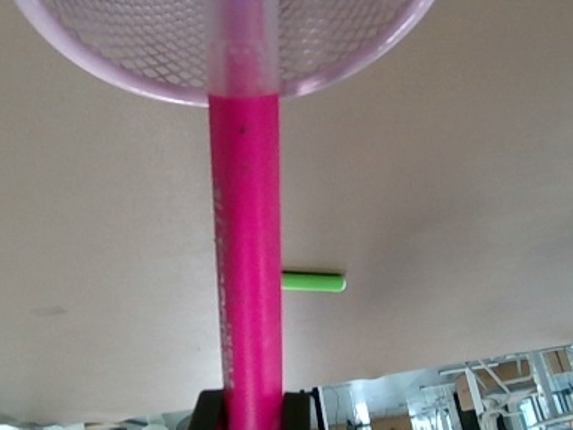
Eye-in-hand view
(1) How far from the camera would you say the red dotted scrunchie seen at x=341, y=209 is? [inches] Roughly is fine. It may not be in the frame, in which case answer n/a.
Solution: n/a
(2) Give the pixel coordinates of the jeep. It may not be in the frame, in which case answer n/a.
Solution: n/a
